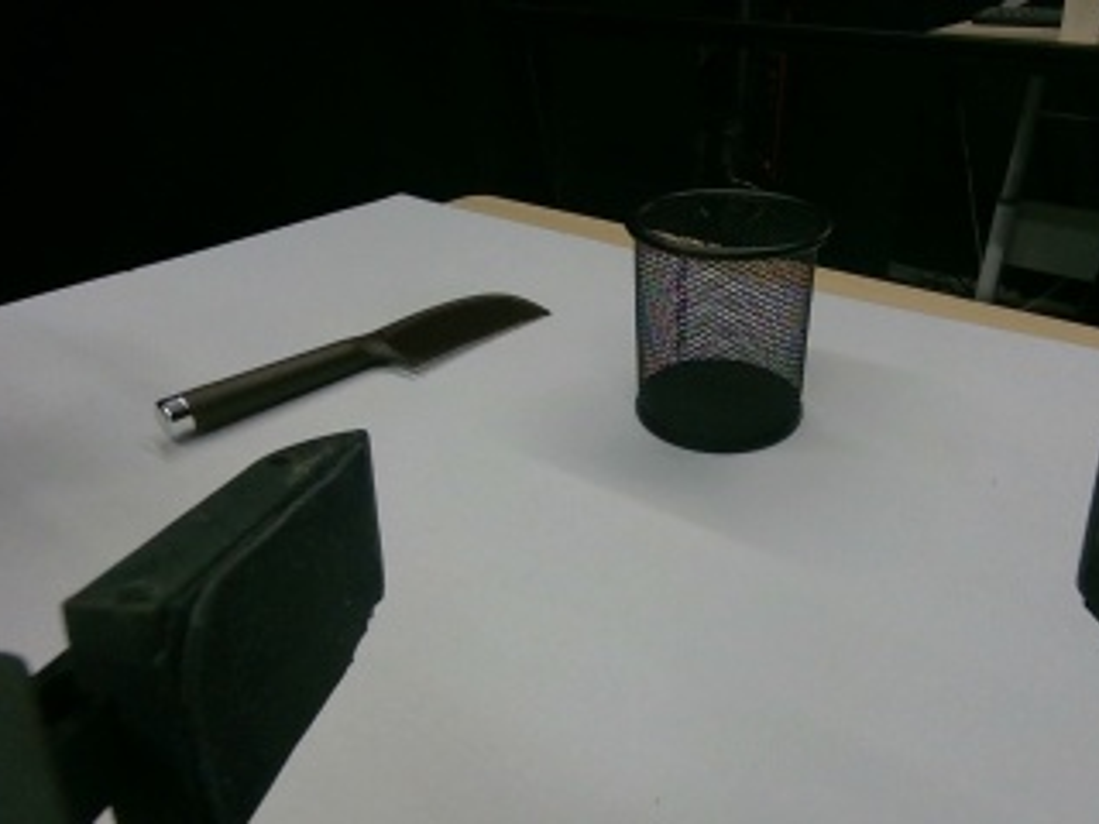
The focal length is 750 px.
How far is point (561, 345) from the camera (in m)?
0.438
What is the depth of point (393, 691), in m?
0.234
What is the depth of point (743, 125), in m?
2.006
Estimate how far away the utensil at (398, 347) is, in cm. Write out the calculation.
Actual size ~ 21.3 cm
Edges: (165, 426), (529, 303)
Size in pixels = sqrt((529 - 165)**2 + (426 - 303)**2) = 384 px
Distance = focal length * actual size / size in pixels = 750 * 21.3 / 384 = 41.6 cm
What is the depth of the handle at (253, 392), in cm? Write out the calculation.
Actual size ~ 10.3 cm
Edges: (163, 422), (372, 354)
Size in pixels = sqrt((372 - 163)**2 + (422 - 354)**2) = 220 px
Distance = focal length * actual size / size in pixels = 750 * 10.3 / 220 = 35.1 cm
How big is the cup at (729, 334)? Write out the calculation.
Actual size ~ 12.6 cm
Edges: (729, 190), (729, 451)
Size in pixels = 451 - 190 = 261 px
